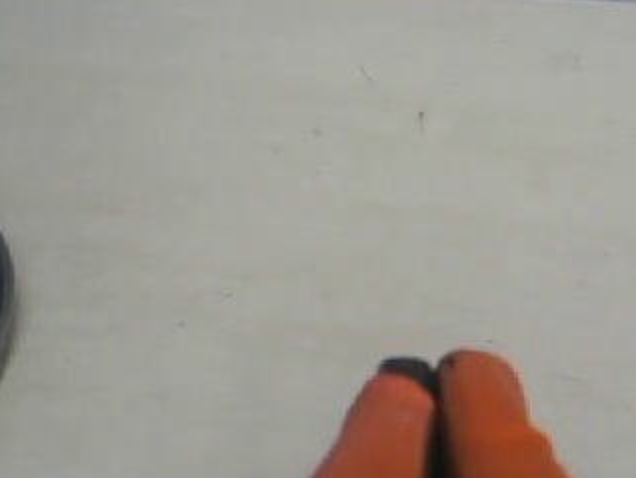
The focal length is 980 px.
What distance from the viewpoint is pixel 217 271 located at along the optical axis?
0.439 meters

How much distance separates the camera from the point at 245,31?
0.639 metres

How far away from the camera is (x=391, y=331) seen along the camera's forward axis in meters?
0.401

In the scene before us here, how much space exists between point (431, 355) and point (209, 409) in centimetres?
8.6

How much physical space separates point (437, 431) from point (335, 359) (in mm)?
294

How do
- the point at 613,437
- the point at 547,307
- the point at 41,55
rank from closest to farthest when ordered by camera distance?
the point at 613,437
the point at 547,307
the point at 41,55

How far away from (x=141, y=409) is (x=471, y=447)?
11.75 inches

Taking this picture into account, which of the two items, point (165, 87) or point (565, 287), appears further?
point (165, 87)

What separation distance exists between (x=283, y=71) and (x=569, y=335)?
0.274m

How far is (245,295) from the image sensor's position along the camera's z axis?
16.75 inches

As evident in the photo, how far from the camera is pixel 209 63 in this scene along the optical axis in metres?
0.604

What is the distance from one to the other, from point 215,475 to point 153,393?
0.048 meters

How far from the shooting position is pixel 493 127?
0.524 metres

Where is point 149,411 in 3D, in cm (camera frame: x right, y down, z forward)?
(-6.0, 6.2, 37.7)

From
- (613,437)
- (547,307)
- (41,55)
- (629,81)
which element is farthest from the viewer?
(41,55)

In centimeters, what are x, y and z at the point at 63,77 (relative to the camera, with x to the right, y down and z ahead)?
(-14.8, -9.6, 59.8)

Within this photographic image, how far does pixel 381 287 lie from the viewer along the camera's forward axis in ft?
1.386

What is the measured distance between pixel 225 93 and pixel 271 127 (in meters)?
0.050

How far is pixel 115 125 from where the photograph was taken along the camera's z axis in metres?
0.549

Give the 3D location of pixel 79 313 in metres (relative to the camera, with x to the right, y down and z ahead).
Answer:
(-0.096, 0.029, 0.424)

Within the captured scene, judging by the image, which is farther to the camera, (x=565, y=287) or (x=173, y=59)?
(x=173, y=59)

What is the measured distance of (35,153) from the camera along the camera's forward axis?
1.732 feet

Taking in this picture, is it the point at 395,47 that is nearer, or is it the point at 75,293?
the point at 75,293
